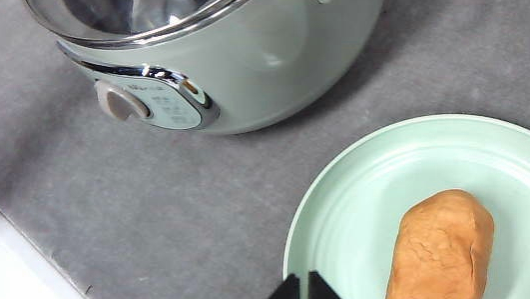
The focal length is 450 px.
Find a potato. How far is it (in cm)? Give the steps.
Pixel: (445, 236)
Opposite edges: (392, 260), (486, 277)
Apparent size = √((486 - 392)² + (277 - 260)²) = 96 px
Actual size ≈ 5.0 cm
Depth = focal length · actual size / apparent size = 450 · 5.0 / 96 = 23.4 cm
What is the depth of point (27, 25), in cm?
52.4
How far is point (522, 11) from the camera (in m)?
0.337
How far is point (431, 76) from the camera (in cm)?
34.2
